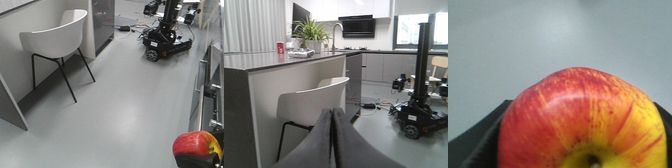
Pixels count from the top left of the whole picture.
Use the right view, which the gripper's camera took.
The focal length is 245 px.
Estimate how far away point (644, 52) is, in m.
1.29
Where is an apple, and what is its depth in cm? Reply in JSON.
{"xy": [582, 120], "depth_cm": 8.9}
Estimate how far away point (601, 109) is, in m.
0.09
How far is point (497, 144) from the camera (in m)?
0.10
